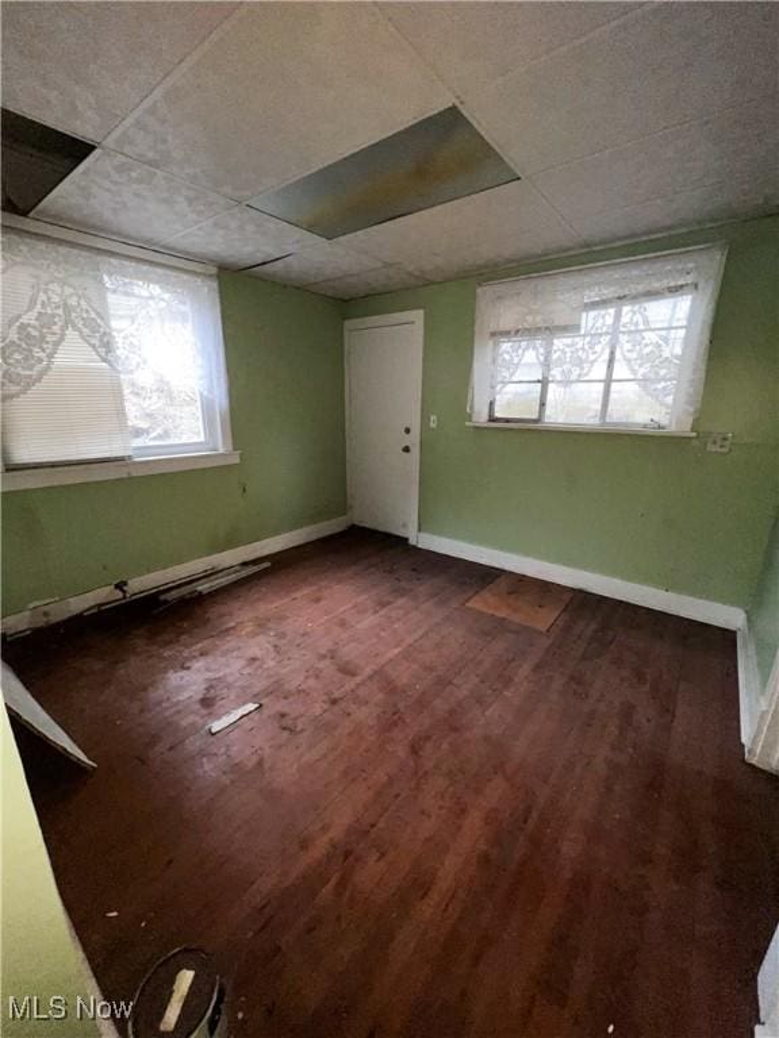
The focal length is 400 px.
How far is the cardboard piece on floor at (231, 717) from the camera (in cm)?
182.2
